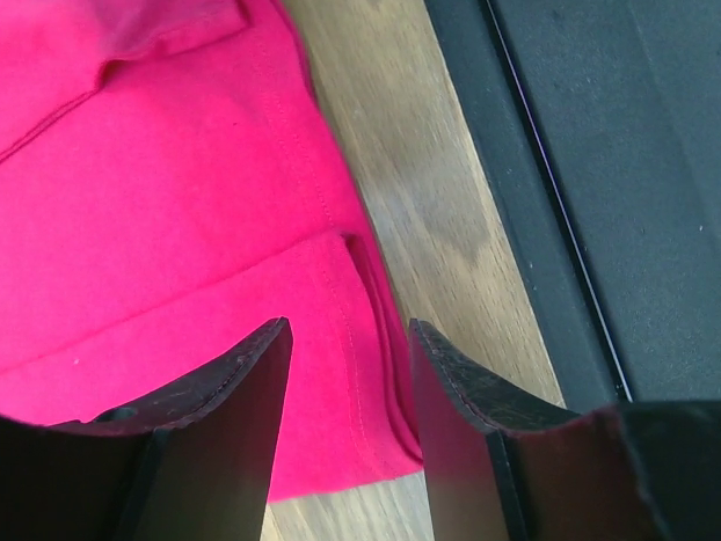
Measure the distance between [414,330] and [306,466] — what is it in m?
0.10

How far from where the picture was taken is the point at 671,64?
150mm

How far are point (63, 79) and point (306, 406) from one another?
19.7 centimetres

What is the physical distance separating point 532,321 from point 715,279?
0.199 ft

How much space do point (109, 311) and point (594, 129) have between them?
0.23 m

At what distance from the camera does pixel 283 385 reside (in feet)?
0.46

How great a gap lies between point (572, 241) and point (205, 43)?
0.17 meters

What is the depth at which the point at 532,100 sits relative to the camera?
0.537 ft

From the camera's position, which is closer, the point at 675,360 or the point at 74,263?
the point at 675,360

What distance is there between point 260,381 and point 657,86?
0.16m

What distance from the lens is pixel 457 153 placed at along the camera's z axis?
0.17m

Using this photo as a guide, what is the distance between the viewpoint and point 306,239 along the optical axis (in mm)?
189

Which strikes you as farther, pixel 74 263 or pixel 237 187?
pixel 74 263

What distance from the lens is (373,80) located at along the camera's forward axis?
0.588ft

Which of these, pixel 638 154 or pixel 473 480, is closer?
pixel 473 480

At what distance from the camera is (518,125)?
166 millimetres

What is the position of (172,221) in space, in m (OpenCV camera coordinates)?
(-0.087, -0.023, 0.211)

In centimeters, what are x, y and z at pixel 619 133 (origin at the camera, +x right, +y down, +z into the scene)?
(9.0, -4.8, 15.6)

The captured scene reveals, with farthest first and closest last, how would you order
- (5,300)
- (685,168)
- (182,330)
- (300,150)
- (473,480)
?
(5,300) > (182,330) > (300,150) > (685,168) > (473,480)

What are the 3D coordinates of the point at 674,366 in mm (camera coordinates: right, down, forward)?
(110, 34, 155)

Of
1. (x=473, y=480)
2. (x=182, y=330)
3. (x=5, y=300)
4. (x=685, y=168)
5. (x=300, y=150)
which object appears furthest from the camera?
(x=5, y=300)

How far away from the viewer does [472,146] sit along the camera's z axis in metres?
0.17

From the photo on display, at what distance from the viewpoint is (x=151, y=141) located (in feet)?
0.69
